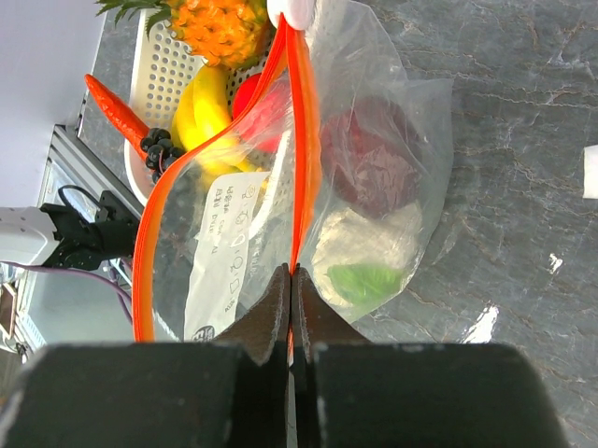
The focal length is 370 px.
ok so point (x=30, y=120) and point (x=533, y=347), which one is further away from the camera in this shot
Answer: Point (x=30, y=120)
How far would I have to move to get from point (x=533, y=347) to point (x=227, y=35) in a straight line?
Answer: Around 40.2 centimeters
What's the distance between point (x=30, y=120) and point (x=457, y=304)?
Answer: Around 79.2 centimeters
Depth reading at point (x=209, y=107)?
Answer: Around 37.6 centimeters
